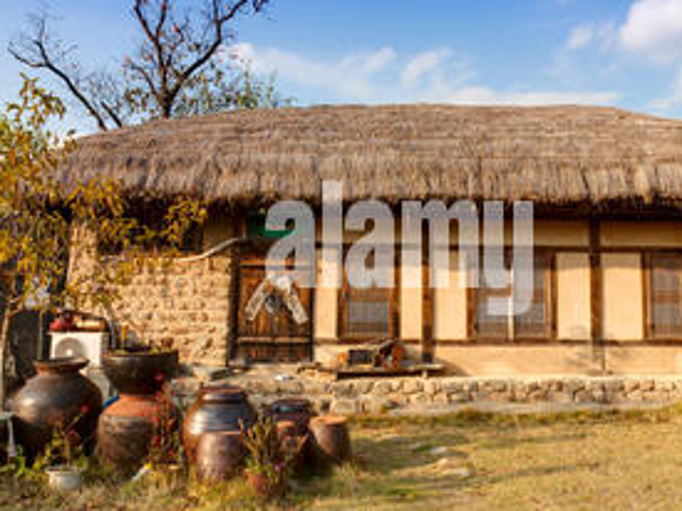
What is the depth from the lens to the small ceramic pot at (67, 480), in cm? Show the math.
Edges: (46, 478), (84, 478)
True size across the line of sight ≈ 26.8 cm
Apparent size = 84 - 46 = 38 px
Focal length ≈ 590 px
Depth = focal length · true size / apparent size = 590 · 26.8 / 38 = 416.1 cm
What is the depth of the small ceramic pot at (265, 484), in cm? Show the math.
Edges: (248, 482), (287, 482)
True size across the line of sight ≈ 26.6 cm
Apparent size = 287 - 248 = 39 px
Depth = focal length · true size / apparent size = 590 · 26.6 / 39 = 402.4 cm
